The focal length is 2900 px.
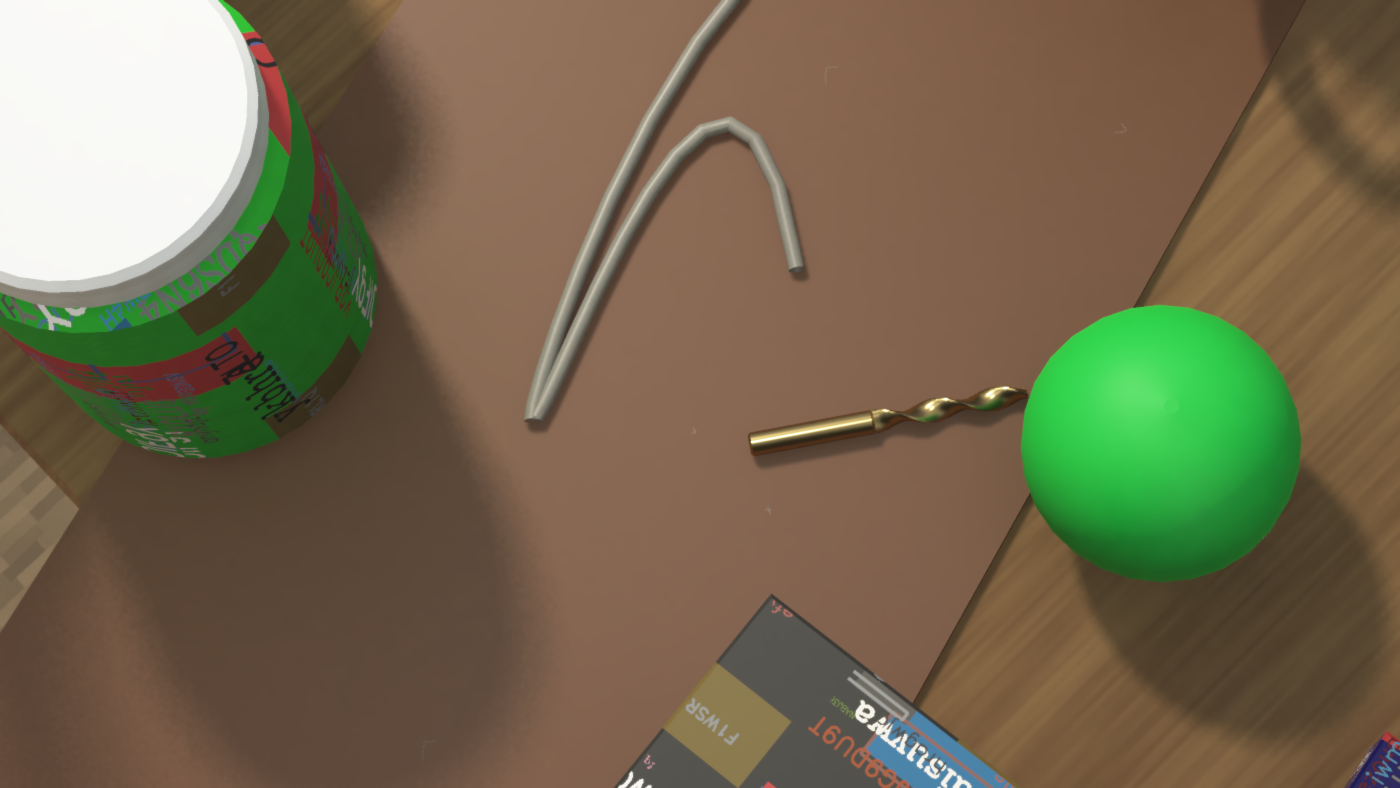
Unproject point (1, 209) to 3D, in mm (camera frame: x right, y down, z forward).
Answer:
(-152, -40, 628)

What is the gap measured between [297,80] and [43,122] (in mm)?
154

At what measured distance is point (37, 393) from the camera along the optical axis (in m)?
0.761

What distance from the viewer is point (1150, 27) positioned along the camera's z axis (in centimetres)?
76.4

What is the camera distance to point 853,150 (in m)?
0.761

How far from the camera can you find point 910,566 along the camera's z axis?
2.391ft

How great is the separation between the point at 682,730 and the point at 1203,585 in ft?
0.706

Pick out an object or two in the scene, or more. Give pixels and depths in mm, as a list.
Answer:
- ball (1161, 443): 666 mm

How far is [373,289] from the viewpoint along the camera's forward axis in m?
0.748

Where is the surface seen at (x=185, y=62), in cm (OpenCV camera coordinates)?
(-11.3, -7.3, 63.5)

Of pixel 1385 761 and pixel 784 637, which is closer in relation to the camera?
pixel 784 637

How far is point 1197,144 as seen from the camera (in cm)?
75.4

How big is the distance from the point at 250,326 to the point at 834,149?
6.80 inches

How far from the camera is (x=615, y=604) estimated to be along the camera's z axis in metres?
0.732

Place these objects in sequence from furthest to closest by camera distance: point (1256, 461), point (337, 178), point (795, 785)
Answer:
point (337, 178), point (1256, 461), point (795, 785)

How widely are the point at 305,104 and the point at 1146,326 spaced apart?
241 mm

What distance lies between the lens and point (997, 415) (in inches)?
29.06

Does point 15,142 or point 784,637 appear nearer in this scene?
point 784,637
